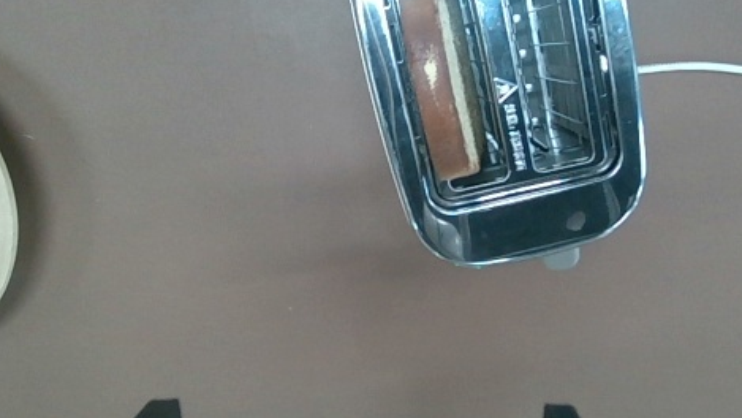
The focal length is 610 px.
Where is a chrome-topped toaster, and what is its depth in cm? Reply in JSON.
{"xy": [532, 230], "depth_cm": 37.4}
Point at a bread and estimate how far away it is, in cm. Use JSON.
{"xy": [445, 83], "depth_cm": 30.5}
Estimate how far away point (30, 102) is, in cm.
54.0
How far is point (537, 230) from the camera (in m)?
0.374
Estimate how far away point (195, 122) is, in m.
0.543
